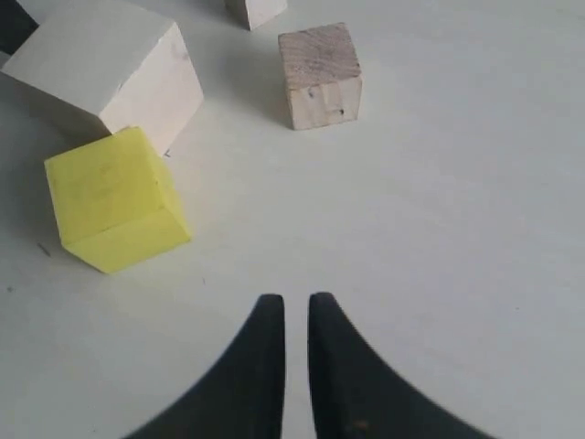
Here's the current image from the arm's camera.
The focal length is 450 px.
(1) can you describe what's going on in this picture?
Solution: a few blocks sit on a pale, flat surface, mostly toward the top and left, including a yellow one, a big pale one and a smaller wooden one. two dark gripper fingers reach in from the bottom, and they aren't holding anything.
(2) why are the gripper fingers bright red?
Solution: they aren't red, the gripper fingers are dark, close to black.
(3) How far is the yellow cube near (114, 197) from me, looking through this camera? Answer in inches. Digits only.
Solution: 10.1
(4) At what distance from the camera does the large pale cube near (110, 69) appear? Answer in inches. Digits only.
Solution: 10.6
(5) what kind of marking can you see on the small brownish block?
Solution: wood grain
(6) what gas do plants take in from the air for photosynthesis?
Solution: carbon dioxide
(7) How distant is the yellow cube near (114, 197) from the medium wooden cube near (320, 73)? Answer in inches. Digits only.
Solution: 6.0
